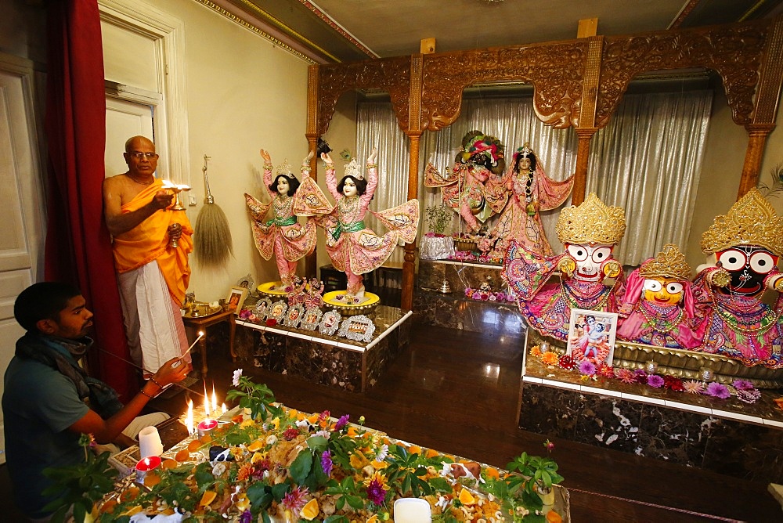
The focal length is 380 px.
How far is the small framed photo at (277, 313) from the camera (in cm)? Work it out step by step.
Endpoints: (283, 300), (276, 322)
True size ≈ 23.1 cm
Size in pixels = √((283 − 276)² + (322 − 300)²) = 23 px
Distance = focal length × true size / size in pixels = 380 × 23.1 / 23 = 381.7 cm
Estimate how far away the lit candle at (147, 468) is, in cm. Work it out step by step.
Endpoints: (159, 456), (136, 481)
True size ≈ 13.2 cm
Size in pixels = √((159 − 136)² + (481 − 456)²) = 34 px
Distance = focal length × true size / size in pixels = 380 × 13.2 / 34 = 147.5 cm
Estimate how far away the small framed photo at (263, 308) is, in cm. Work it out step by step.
Endpoints: (267, 296), (258, 320)
True size ≈ 25.7 cm
Size in pixels = √((267 − 258)² + (320 − 296)²) = 26 px
Distance = focal length × true size / size in pixels = 380 × 25.7 / 26 = 375.6 cm
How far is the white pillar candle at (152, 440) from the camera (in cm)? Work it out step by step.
Endpoints: (150, 426), (150, 456)
True size ≈ 12.9 cm
Size in pixels = 456 − 426 = 30 px
Distance = focal length × true size / size in pixels = 380 × 12.9 / 30 = 163.4 cm
